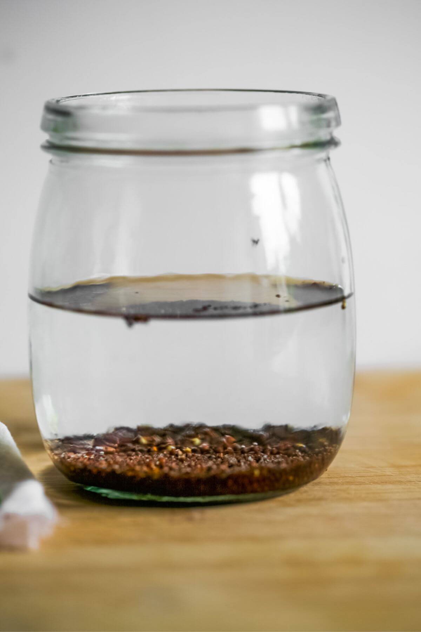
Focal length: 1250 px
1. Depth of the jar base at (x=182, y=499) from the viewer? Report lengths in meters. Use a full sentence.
From where the picture was taken, the jar base at (x=182, y=499) is about 0.291 meters away.
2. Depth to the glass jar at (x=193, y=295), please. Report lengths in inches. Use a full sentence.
Measured from the camera, the glass jar at (x=193, y=295) is 12.2 inches away.
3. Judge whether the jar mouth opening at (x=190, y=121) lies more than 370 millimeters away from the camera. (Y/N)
N.
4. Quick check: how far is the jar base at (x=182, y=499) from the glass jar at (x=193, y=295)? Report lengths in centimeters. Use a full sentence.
The estimated distance from the glass jar at (x=193, y=295) to the jar base at (x=182, y=499) is 5.2 centimeters.
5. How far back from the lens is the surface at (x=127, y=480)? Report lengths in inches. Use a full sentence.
Looking through the camera, the surface at (x=127, y=480) is about 11.4 inches away.
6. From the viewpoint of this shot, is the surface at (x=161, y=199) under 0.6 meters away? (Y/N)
Y.
